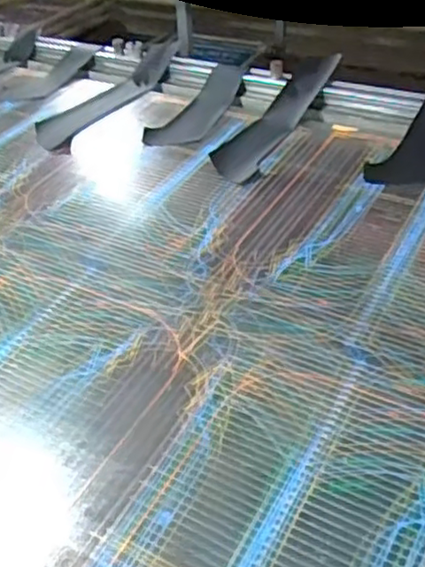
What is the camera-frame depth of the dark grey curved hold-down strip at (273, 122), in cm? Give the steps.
Edges: (341, 54), (221, 175)
Physical size parallel to the image plane ≈ 30.2 cm
Size in the image = √((341 − 221)² + (175 − 54)²) = 170 px
Focal length ≈ 660 px
Distance = focal length × physical size / size in the image = 660 × 30.2 / 170 = 117.2 cm
